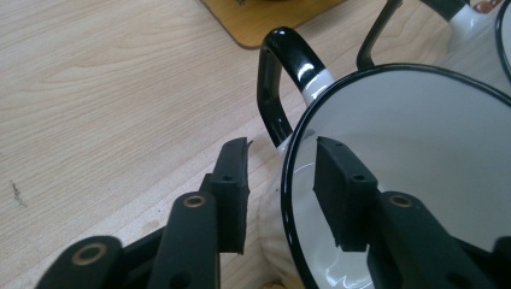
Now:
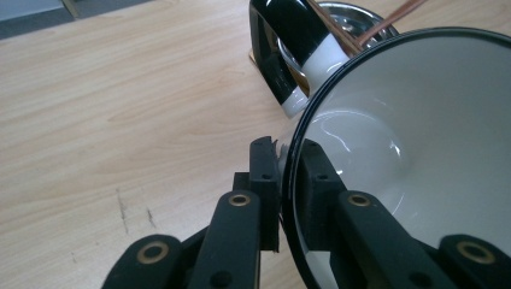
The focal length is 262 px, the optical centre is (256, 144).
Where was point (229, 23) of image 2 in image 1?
out of view
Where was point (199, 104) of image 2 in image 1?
[86, 22]
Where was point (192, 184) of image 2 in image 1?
[81, 138]
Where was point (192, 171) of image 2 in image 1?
[80, 119]
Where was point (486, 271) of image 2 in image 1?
on the gripper
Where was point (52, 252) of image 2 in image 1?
out of view
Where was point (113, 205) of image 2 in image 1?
out of view
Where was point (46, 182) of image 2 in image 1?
out of view
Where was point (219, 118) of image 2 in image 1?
[119, 41]
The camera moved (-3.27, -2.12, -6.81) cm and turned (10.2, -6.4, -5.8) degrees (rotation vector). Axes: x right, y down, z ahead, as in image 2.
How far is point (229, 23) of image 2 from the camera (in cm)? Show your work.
Match in image 1: out of view, so can't triangulate
Depth by eye ≈ 35.6 cm
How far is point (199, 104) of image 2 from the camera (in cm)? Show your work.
Match in image 1: (86, 22)
Lens distortion: small
Without the rotation = (86, 22) rotated by (-10.2, 6.4, 5.8) degrees = (143, 67)
Shift in x = 143 − 199 = -56 px
Pixels from centre = 143 − 256 = -113 px
Depth = (focal length × move right − pixels from centre × move ahead) / shift = (262 × (-3.27) − (-113) × (-6.81)) / (-56) = (-856.74 − 769.53) / (-56) = -1626.27 / (-56) = 29.0 cm
